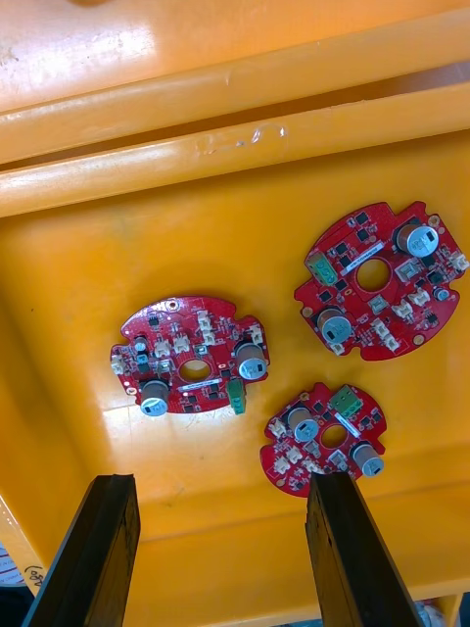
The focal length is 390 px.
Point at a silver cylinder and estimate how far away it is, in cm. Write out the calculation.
Position in the image: (416, 240)
Edge pixels: (417, 224), (417, 257)
Apparent size = 257 − 224 = 33 px
True size ≈ 1.6 cm
Depth = focal length × true size ÷ apparent size = 390 × 1.6 ÷ 33 = 18.9 cm
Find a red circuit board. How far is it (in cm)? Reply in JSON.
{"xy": [369, 421], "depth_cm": 26.5}
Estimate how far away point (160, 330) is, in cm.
21.6
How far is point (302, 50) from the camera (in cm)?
12.2
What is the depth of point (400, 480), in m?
0.297
